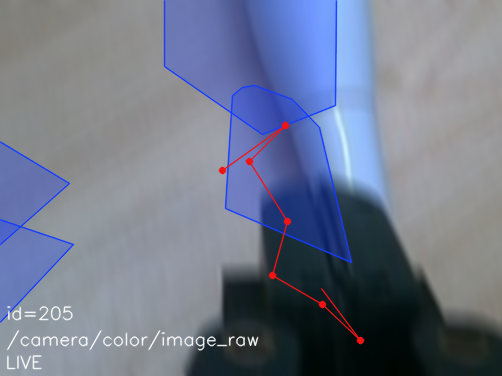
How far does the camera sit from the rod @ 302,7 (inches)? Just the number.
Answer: 5.0
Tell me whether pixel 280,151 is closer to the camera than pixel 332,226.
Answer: no
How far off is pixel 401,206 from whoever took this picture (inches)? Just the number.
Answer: 5.1
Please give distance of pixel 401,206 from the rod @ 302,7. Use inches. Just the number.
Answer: 1.7
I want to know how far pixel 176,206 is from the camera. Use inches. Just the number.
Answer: 4.9
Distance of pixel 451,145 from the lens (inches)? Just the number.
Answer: 5.3
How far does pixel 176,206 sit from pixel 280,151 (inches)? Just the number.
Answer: 0.9
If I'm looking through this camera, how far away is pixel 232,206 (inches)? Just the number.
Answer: 5.0
